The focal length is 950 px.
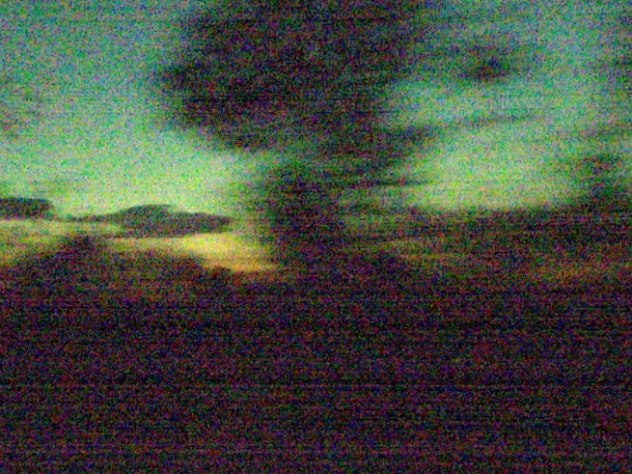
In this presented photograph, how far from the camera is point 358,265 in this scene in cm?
1710

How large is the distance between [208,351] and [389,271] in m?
3.92

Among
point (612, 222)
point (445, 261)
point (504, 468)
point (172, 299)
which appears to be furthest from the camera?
point (172, 299)

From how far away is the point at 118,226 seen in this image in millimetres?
20847

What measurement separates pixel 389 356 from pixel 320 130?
4.63m

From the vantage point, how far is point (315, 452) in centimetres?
1205

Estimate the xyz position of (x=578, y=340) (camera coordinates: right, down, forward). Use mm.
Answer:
(4009, 1581, 15548)

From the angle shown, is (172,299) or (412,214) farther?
(172,299)

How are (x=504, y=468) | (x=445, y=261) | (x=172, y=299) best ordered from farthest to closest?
(x=172, y=299)
(x=445, y=261)
(x=504, y=468)

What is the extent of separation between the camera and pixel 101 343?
63.6ft

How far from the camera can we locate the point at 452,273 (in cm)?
1719

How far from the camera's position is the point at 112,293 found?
64.6ft

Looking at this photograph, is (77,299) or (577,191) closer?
(577,191)

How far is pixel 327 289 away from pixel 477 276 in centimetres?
284

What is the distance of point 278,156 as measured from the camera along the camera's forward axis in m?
19.1

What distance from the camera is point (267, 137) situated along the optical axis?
1864 centimetres

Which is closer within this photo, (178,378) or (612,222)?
(612,222)

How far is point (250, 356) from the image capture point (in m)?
17.9

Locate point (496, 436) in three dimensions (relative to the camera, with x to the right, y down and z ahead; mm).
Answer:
(2119, 2311, 11681)

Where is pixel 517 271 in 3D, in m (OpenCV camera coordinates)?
(3.25, 0.59, 16.44)

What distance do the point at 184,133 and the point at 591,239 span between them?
795 centimetres

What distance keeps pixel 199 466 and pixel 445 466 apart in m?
2.94

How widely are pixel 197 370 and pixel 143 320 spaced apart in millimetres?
1617
